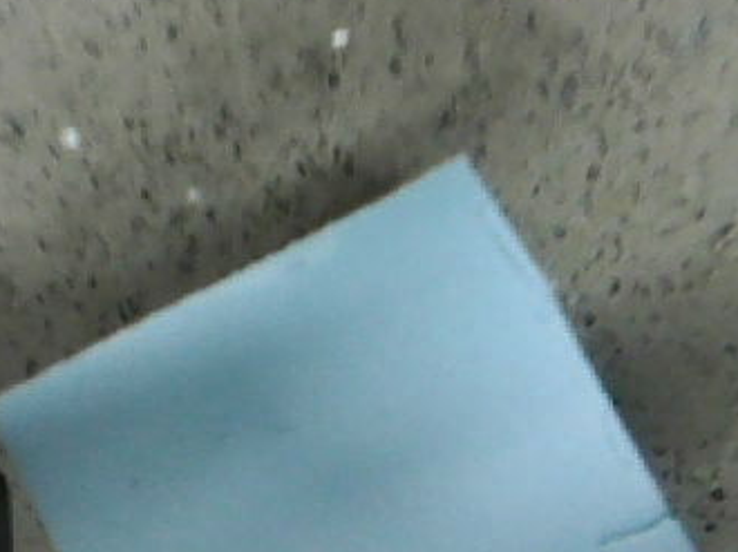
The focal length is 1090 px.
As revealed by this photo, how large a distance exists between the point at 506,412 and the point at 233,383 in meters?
0.029

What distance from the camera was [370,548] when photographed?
0.377 feet

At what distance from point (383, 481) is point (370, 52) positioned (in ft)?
0.291

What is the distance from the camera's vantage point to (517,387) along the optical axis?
0.117m

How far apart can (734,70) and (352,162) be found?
6.6 cm

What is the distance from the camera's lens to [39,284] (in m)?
0.178

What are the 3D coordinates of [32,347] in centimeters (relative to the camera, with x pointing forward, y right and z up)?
(17.7, -5.3, -1.1)

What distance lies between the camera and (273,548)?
115 mm

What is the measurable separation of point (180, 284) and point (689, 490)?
0.089m

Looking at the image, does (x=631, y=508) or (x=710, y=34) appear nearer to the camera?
(x=631, y=508)

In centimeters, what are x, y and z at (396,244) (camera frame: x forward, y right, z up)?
(11.9, 0.3, 0.3)

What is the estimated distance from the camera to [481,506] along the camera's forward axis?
11.6cm

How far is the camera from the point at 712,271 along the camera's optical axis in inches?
7.06

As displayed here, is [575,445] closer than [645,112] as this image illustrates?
Yes

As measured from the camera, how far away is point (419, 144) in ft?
0.593

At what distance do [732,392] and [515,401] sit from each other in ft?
0.246

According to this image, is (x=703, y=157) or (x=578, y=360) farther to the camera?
(x=703, y=157)

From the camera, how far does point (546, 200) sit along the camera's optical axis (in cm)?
18.0

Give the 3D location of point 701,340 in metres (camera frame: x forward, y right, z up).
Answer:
(0.178, 0.055, -0.011)

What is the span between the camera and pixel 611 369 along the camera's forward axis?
17.8 cm

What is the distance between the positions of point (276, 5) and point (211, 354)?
0.085m
